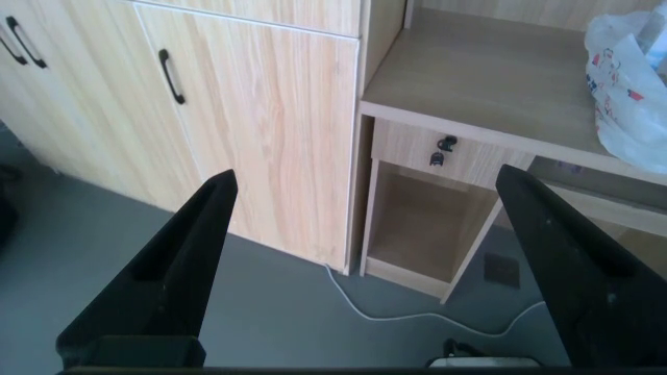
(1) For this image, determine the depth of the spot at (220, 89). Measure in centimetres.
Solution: 65.8 cm
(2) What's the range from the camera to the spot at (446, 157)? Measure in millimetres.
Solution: 608 mm
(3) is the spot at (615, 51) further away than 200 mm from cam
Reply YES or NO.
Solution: YES
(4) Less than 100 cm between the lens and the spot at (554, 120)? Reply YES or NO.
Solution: YES
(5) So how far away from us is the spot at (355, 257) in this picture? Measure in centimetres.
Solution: 100.5 cm
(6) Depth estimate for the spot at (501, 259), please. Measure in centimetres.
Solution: 107.5 cm
